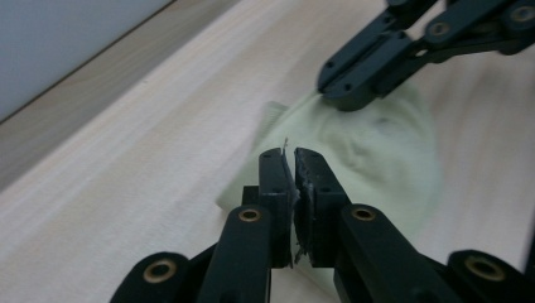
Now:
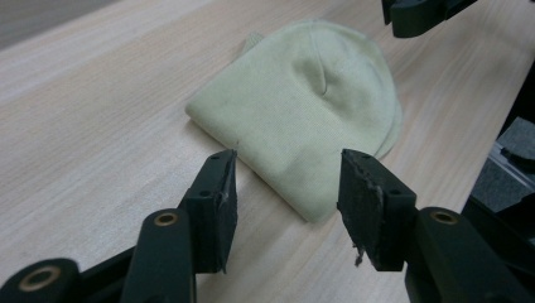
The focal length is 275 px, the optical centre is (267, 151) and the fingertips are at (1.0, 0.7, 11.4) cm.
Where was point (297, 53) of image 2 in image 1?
[320, 126]
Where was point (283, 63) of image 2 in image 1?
[307, 138]
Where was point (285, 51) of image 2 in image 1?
[308, 124]
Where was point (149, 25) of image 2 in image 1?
[162, 112]
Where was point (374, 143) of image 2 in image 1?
[416, 213]
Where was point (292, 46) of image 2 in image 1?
[315, 118]
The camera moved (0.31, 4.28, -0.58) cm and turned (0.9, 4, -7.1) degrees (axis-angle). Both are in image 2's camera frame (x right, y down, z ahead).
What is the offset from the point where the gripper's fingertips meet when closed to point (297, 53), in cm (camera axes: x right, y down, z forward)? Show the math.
In image 1: (320, 126)
Lens distortion: small
Without the rotation = (320, 126) rotated by (-0.9, -4, 7.1) degrees = (303, 136)
Disparity in y = 136 - 53 = 83 px
Pixels from centre = 136 - 151 = -15 px
Depth = (focal length * move down - pixels from centre * move ahead) / disparity = (275 * 4.28 - (-15) * (-0.58)) / 83 = (1177 - 8.7) / 83 = 1168.3 / 83 = 14.1 cm
Right of the camera = (x - centre x) * depth / focal length = (297 - 267) * 14.1 / 275 = 1.5 cm
Down from the camera = (y - centre y) * depth / focal length = (53 - 151) * 14.1 / 275 = -5.0 cm
Offset = (right, down, depth) - fingertips = (1.5, -5.0, 14.1) - (1.0, 0.7, 11.4) = (0.5, -5.7, 2.7) cm
Between the fingers? no
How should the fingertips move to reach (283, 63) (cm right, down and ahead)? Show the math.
In image 1: (307, 138)
Lens distortion: small
Without the rotation = (307, 138) rotated by (-0.9, -4, 7.1) degrees = (289, 146)
Disparity in y = 146 - 63 = 83 px
Pixels from centre = 146 - 151 = -5 px
Depth = (focal length * move down - pixels from centre * move ahead) / disparity = (275 * 4.28 - (-5) * (-0.58)) / 83 = (1177 - 2.9) / 83 = 1174.1 / 83 = 14.1 cm
Right of the camera = (x - centre x) * depth / focal length = (283 - 267) * 14.1 / 275 = 0.8 cm
Down from the camera = (y - centre y) * depth / focal length = (63 - 151) * 14.1 / 275 = -4.5 cm
Offset = (right, down, depth) - fingertips = (0.8, -4.5, 14.1) - (1.0, 0.7, 11.4) = (-0.2, -5.2, 2.7) cm
Between the fingers? no
